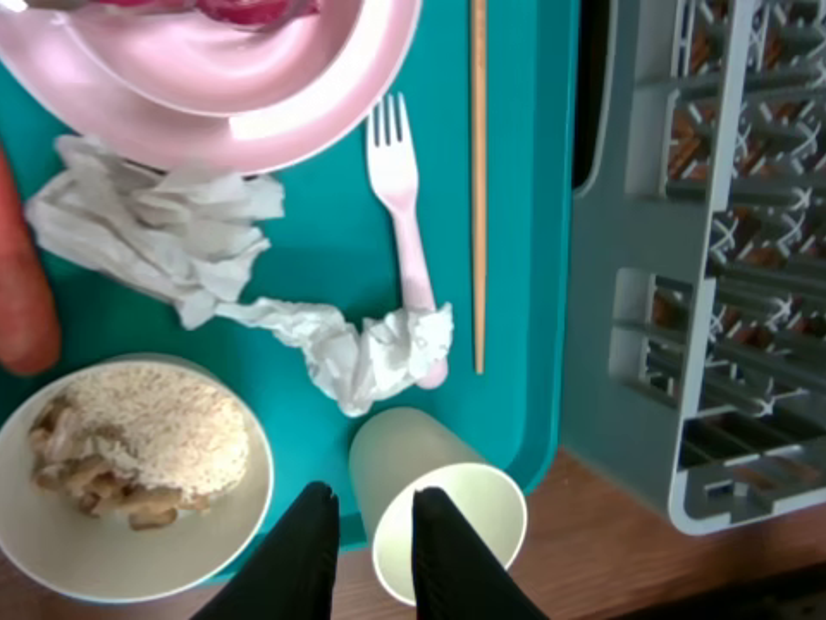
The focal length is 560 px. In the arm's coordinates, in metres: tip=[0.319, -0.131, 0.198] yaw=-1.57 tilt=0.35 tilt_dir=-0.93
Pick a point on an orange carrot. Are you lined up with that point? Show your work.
Orange carrot: pixel (14, 298)
Going straight down, the gripper lands at: (261, 282)
Gap right in the picture ≈ -0.104 m
Gap up in the picture ≈ 0.003 m
Picture right, in the arm's axes = (cos(yaw), sin(yaw)) = (cos(-1.57), sin(-1.57)) = (0.001, -1.000)
Picture up, in the arm's axes = (-sin(yaw), cos(yaw)) = (1.000, 0.001)
Move = gap right * picture right + gap up * picture up = -0.104 * (0.001, -1.000) + 0.003 * (1.000, 0.001) = (0.003, 0.104) m
Goal = tip + move = (0.319, -0.131) + (0.003, 0.104) = (0.322, -0.027) m
Distance to move = sqrt(0.003^2 + 0.104^2) = 0.104 m
Lined up (within 0.02 m)? 0.104 >= 0.02, so no
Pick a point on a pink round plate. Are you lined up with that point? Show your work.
Pink round plate: pixel (212, 69)
Going straight down, the gripper lands at: (261, 282)
Gap right in the picture ≈ -0.019 m
Gap up in the picture ≈ 0.099 m
Picture right, in the arm's axes = (cos(yaw), sin(yaw)) = (cos(-1.57), sin(-1.57)) = (0.001, -1.000)
Picture up, in the arm's axes = (-sin(yaw), cos(yaw)) = (1.000, 0.001)
Move = gap right * picture right + gap up * picture up = -0.019 * (0.001, -1.000) + 0.099 * (1.000, 0.001) = (0.099, 0.019) m
Goal = tip + move = (0.319, -0.131) + (0.099, 0.019) = (0.418, -0.112) m
Distance to move = sqrt(0.099^2 + 0.019^2) = 0.101 m
Lined up (within 0.02 m)? 0.101 >= 0.02, so no
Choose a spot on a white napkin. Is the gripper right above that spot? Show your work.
White napkin: pixel (155, 229)
Going straight down, the gripper lands at: (261, 282)
Gap right in the picture ≈ -0.046 m
Gap up in the picture ≈ 0.031 m
Picture right, in the arm's axes = (cos(yaw), sin(yaw)) = (cos(-1.57), sin(-1.57)) = (0.001, -1.000)
Picture up, in the arm's axes = (-sin(yaw), cos(yaw)) = (1.000, 0.001)
Move = gap right * picture right + gap up * picture up = -0.046 * (0.001, -1.000) + 0.031 * (1.000, 0.001) = (0.031, 0.046) m
Goal = tip + move = (0.319, -0.131) + (0.031, 0.046) = (0.350, -0.085) m
Distance to move = sqrt(0.031^2 + 0.046^2) = 0.055 m
Lined up (within 0.02 m)? 0.055 >= 0.02, so no
